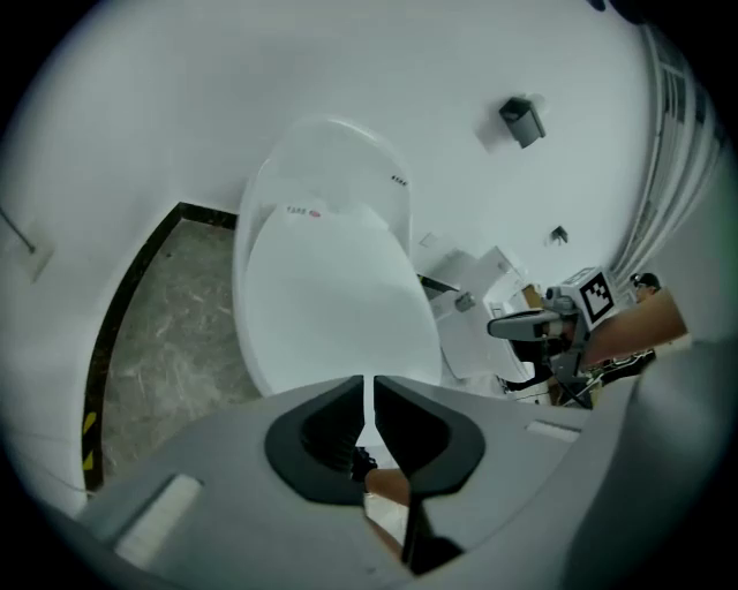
* **the lid at (336, 305) z distance from camera:** 27.4 cm
* **point (462, 270) z distance from camera:** 129.3 cm
* **point (518, 236) z distance from camera:** 103.4 cm
* **point (257, 352) z distance from camera:** 18.1 cm
* **point (431, 335) z distance from camera:** 38.2 cm
